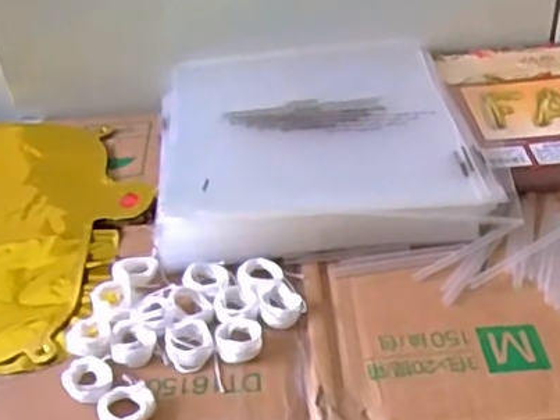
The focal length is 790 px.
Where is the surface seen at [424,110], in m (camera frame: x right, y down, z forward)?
(0.106, -0.073, 0.582)

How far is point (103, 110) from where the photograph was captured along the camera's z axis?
727 mm

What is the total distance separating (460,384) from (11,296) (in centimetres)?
28.2

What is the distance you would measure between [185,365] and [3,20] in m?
0.365

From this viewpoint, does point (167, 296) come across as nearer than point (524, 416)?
No

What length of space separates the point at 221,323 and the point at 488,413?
15.6 centimetres

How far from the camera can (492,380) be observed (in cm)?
42.6

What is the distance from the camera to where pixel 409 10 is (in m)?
0.772

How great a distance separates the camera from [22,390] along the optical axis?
445 mm

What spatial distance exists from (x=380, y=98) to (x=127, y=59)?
0.272 m

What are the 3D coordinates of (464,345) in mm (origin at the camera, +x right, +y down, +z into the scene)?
(103, 76, 446)

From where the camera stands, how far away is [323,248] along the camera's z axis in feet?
1.685

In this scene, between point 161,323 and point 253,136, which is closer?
point 161,323

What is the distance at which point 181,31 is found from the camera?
0.791 meters

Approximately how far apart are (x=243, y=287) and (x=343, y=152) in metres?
0.130

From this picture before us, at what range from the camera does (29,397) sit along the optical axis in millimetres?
441

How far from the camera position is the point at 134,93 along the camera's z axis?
2.486 feet

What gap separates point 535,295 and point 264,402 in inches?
6.85

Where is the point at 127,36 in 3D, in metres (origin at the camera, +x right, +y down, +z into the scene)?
(-0.146, -0.165, 0.750)

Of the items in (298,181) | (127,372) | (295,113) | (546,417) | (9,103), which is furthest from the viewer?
(9,103)

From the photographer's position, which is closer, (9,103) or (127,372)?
(127,372)

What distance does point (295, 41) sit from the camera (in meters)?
0.788

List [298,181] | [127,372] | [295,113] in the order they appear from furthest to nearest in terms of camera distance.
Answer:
1. [295,113]
2. [298,181]
3. [127,372]
